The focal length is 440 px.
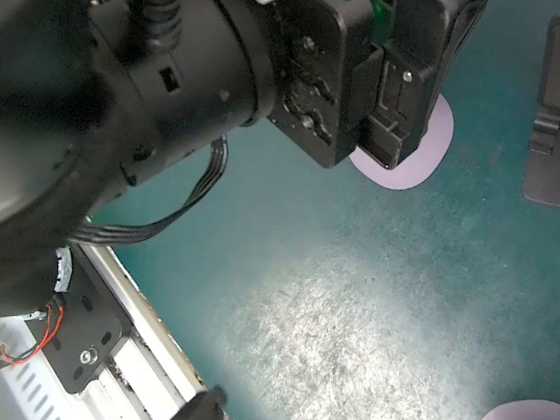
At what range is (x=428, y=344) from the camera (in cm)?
30.7

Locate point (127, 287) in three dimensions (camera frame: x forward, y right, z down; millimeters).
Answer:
(440, -120, 59)

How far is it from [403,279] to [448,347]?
0.053 m

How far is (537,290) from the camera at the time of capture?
0.895 feet

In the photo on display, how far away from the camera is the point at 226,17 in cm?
13.3

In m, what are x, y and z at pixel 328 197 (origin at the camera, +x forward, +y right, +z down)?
(0.357, 0.041, -0.010)

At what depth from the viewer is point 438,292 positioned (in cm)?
30.6

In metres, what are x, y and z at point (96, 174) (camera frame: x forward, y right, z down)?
(0.116, -0.039, -0.008)

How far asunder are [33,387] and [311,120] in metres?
0.410

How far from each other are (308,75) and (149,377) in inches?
13.12

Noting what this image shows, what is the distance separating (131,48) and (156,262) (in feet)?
1.056

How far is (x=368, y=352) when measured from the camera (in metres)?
0.328

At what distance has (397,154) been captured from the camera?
16.4cm

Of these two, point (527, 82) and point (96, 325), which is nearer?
point (527, 82)

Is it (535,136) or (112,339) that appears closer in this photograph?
(535,136)

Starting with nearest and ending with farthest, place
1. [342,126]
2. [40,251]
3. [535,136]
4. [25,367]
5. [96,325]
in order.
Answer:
[40,251] → [342,126] → [535,136] → [96,325] → [25,367]

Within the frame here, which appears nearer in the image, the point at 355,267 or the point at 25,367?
the point at 355,267

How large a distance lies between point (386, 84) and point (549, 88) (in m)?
0.131

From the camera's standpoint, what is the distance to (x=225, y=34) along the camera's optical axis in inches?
5.26

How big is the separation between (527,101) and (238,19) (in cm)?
24.6

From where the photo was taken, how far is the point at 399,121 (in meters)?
0.155

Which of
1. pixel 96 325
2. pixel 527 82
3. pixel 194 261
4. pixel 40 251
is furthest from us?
pixel 96 325

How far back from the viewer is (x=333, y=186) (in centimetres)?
35.6
